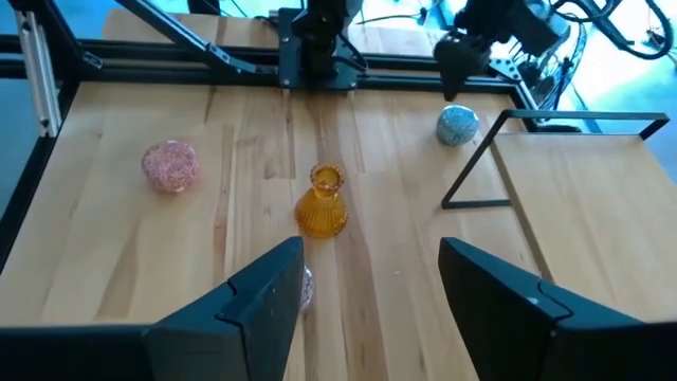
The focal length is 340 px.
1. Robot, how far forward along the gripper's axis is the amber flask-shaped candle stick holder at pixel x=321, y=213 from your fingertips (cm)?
28.6 cm
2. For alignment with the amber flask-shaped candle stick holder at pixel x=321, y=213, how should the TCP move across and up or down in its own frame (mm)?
Left: 41 mm, down: 117 mm
